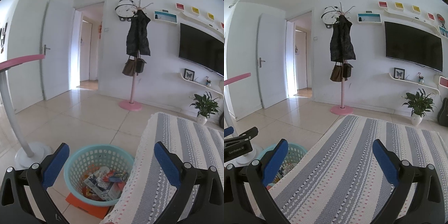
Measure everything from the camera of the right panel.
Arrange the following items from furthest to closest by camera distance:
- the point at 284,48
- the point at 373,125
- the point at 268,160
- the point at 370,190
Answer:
the point at 284,48 > the point at 373,125 > the point at 370,190 > the point at 268,160

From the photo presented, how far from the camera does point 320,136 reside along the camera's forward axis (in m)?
1.09

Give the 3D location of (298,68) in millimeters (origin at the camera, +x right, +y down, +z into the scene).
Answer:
(-1141, -1360, 2946)

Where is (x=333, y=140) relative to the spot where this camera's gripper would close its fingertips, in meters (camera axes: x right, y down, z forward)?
(-0.005, 0.084, 0.308)

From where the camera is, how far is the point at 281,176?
39.7cm

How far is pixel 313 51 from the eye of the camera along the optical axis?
1725 mm

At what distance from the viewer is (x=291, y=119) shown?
1.43 metres

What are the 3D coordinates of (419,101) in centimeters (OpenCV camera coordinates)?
(115.2, -13.7, 111.9)

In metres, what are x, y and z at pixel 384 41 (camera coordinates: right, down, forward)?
(0.752, -1.084, 1.243)

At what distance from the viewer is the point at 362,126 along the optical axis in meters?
0.55

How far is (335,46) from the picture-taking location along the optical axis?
1162 mm

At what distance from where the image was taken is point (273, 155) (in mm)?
75

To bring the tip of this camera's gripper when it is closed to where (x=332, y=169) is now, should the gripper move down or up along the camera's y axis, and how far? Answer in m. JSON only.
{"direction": "down", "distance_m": 0.144}

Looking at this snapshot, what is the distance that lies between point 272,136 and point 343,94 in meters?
1.15

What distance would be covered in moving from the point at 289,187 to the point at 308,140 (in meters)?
0.82

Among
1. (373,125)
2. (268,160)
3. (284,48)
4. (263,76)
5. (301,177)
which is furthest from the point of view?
(284,48)

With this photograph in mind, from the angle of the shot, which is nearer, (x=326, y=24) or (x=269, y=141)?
(x=269, y=141)

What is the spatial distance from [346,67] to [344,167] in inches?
53.04

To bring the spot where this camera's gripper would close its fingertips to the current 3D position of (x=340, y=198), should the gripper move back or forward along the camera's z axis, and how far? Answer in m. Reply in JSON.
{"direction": "forward", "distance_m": 0.081}

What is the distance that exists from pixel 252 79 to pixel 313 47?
1.29 m

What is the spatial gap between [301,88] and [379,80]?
8.322 feet

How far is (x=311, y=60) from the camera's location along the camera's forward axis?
1806 millimetres

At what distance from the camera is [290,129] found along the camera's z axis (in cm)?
119.0

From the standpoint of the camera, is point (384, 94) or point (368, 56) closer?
point (368, 56)

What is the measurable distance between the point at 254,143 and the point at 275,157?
1.19 m

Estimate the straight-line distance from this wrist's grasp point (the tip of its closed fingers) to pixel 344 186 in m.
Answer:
0.21

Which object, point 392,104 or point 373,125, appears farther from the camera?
point 392,104
